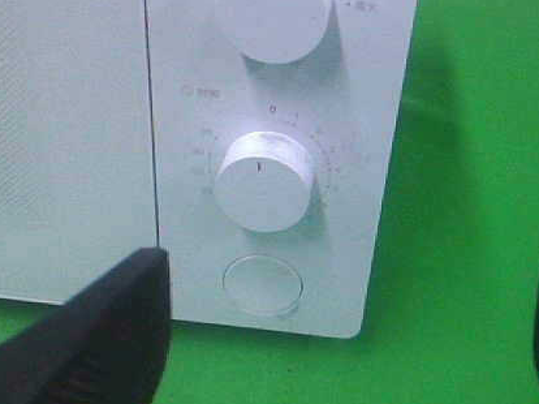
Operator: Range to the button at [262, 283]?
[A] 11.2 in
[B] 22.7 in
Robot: [A]
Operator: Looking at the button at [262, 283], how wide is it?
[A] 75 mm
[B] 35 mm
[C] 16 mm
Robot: [B]
